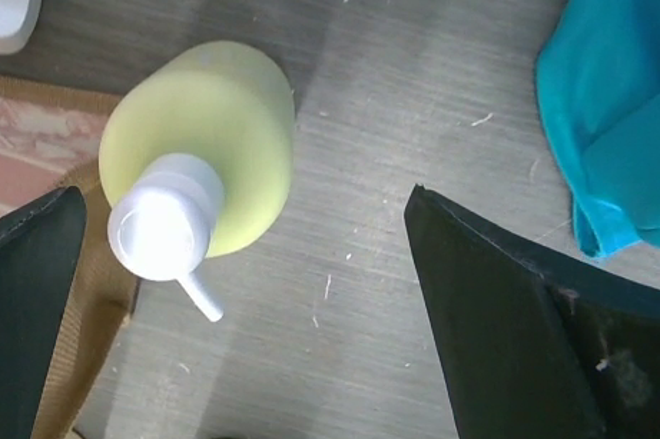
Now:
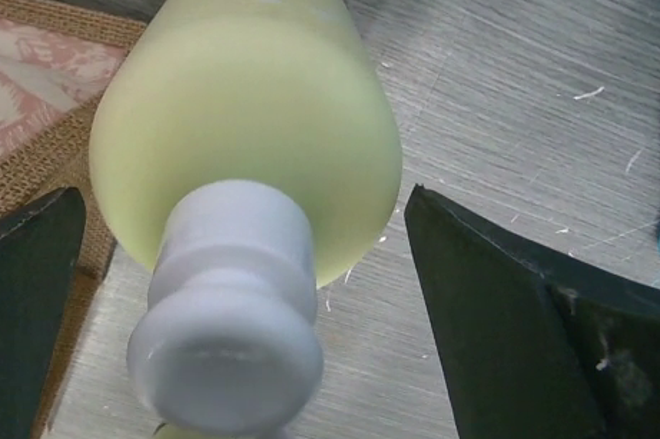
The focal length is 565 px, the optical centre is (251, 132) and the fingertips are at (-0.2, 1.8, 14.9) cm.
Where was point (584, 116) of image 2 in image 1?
[483, 138]
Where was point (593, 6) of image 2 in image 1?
[465, 55]
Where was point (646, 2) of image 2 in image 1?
[503, 47]
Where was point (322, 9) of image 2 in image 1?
[245, 67]
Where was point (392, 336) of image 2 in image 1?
[375, 347]
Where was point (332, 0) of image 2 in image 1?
[260, 64]
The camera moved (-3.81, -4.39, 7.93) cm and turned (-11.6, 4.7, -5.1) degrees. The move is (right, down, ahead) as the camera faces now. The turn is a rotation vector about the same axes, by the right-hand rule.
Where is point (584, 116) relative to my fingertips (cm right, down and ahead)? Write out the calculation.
Match in image 1: (483, 138)
Lens distortion: small
Without the rotation = (483, 138) rotated by (11.6, -4.7, 5.1) degrees = (437, 42)
Disparity in x = 437 - 584 = -147 px
Pixels from centre = 437 - 251 = 186 px
Depth = (focal length × move right - pixels from centre × move ahead) / disparity = (565 × (-3.81) - 186 × 7.93) / (-147) = (-2152.65 - 1474.98) / (-147) = -3627.63 / (-147) = 24.7 cm
Right of the camera ≈ 14.8 cm
Down from the camera ≈ -0.7 cm
Offset = (right, down, depth) - fingertips = (14.8, -0.7, 24.7) - (-0.2, 1.8, 14.9) = (15.0, -2.5, 9.8) cm
Would the fingertips close on that exact spot? no
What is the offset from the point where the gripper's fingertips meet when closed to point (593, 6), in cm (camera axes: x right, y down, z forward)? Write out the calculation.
Match in image 1: (465, 55)
Lens distortion: small
Without the rotation = (465, 55) rotated by (11.6, -4.7, 5.1) degrees = (433, -44)
Disparity in x = 433 - 593 = -160 px
Pixels from centre = 433 - 251 = 182 px
Depth = (focal length × move right - pixels from centre × move ahead) / disparity = (565 × (-3.81) - 182 × 7.93) / (-160) = (-2152.65 - 1443.26) / (-160) = -3595.91 / (-160) = 22.5 cm
Right of the camera ≈ 13.9 cm
Down from the camera ≈ -5.1 cm
Offset = (right, down, depth) - fingertips = (13.9, -5.1, 22.5) - (-0.2, 1.8, 14.9) = (14.1, -6.9, 7.6) cm
Would the fingertips close on that exact spot? no
